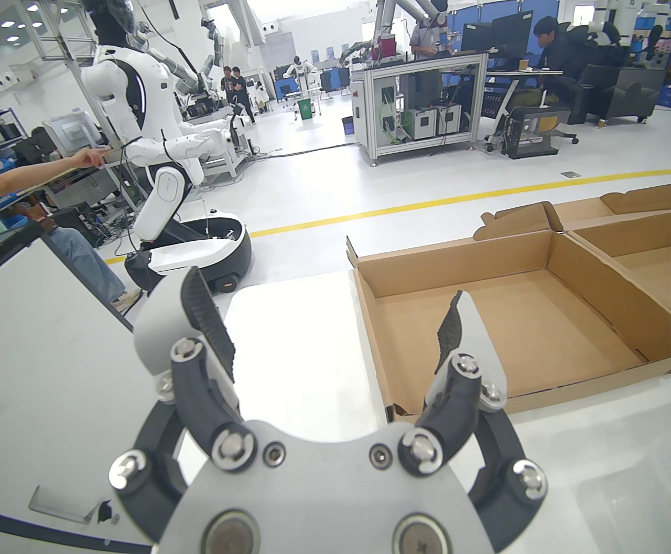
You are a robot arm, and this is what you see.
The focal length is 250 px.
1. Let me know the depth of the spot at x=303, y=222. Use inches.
Roughly 85.0 in.
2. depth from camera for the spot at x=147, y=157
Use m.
Roughly 1.024 m.
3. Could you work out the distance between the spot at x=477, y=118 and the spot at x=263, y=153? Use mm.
Roughly 3043 mm.
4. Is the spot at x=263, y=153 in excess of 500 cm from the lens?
Nope.
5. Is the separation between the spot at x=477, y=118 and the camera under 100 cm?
Nope.
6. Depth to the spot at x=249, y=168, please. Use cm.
Roughly 358.8 cm.
